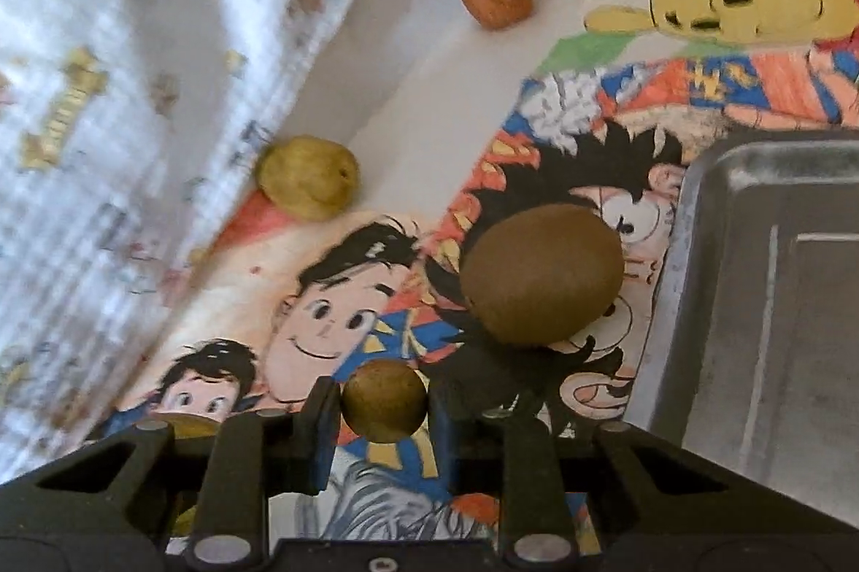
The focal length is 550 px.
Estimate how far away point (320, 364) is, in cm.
27.1
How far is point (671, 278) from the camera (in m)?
0.19
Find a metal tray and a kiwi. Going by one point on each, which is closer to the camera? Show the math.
Metal tray: pixel (813, 273), depth ≈ 16.4 cm
Kiwi: pixel (541, 273), depth ≈ 19.4 cm
Compare the depths: 16.4 < 19.4
Closer: metal tray
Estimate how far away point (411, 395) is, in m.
0.13
